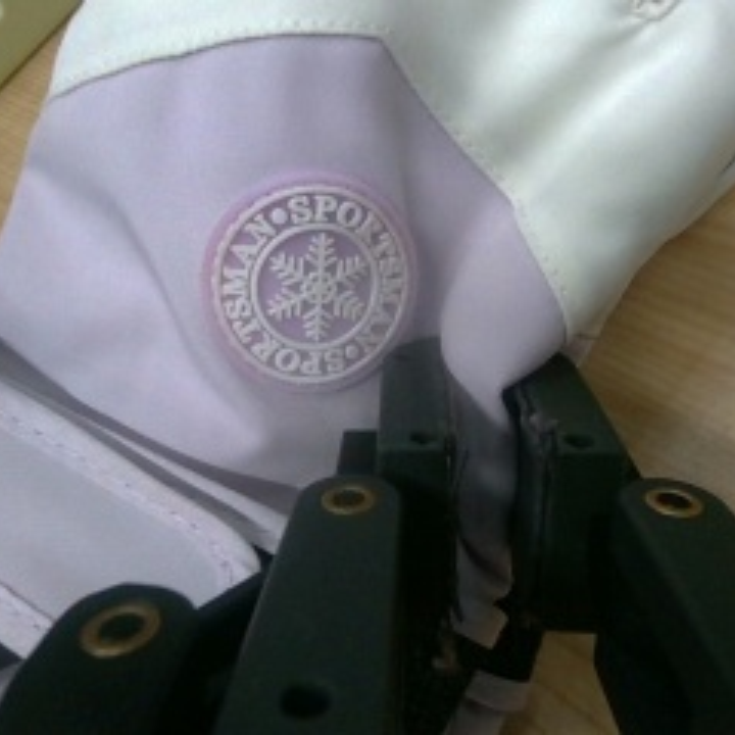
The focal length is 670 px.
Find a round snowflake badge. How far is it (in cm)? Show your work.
Position in the image: (310, 289)
Edge pixels: (227, 227), (390, 336)
Span in the image = √((390 − 227)² + (336 − 227)²) = 196 px
Actual span ≈ 2.7 cm
Depth = focal length × actual span / span in the image = 670 × 2.7 / 196 = 9.2 cm
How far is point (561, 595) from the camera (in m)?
0.082
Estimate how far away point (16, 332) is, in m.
0.106
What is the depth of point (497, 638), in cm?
9.5
